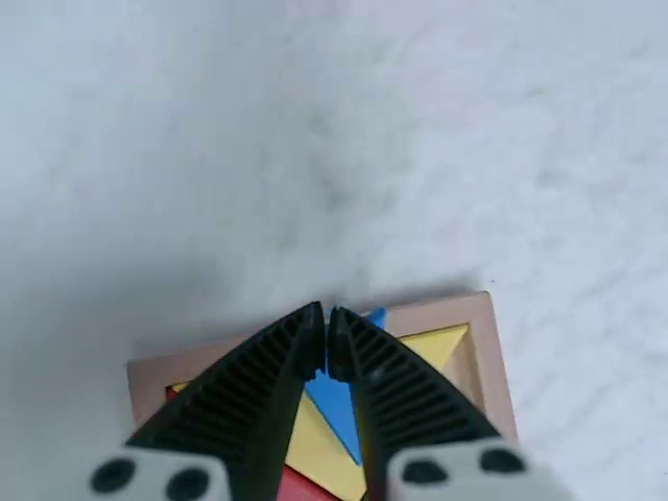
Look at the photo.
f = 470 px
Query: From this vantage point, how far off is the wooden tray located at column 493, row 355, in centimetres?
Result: 16.0 centimetres.
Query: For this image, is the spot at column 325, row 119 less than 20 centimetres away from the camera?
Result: Yep.
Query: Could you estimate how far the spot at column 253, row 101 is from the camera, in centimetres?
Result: 15.5 centimetres.
